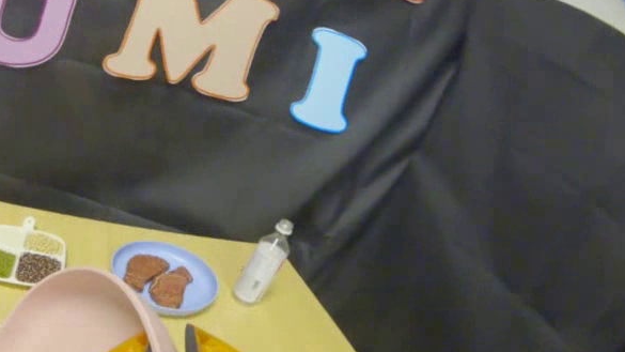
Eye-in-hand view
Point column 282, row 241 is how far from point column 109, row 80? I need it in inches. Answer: 21.9 in
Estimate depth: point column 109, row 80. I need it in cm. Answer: 67.1 cm
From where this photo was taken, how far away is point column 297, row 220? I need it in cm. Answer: 105.0 cm
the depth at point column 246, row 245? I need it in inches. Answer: 34.4 in
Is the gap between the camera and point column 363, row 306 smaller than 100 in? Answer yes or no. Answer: yes
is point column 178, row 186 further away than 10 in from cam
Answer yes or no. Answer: yes
